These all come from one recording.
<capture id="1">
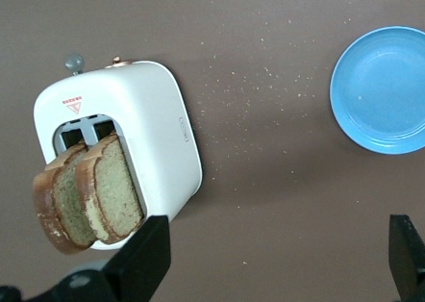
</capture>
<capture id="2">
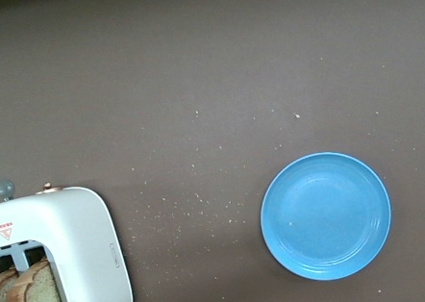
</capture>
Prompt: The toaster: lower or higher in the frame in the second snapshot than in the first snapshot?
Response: Lower.

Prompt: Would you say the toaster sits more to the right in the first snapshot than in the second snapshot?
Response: Yes.

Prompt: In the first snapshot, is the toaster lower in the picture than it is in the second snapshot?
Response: No.

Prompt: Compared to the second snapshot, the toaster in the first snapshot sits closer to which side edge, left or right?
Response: Right.

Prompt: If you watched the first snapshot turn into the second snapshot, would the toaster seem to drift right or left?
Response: Left.

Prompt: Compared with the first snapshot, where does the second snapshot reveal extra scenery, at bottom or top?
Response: Top.

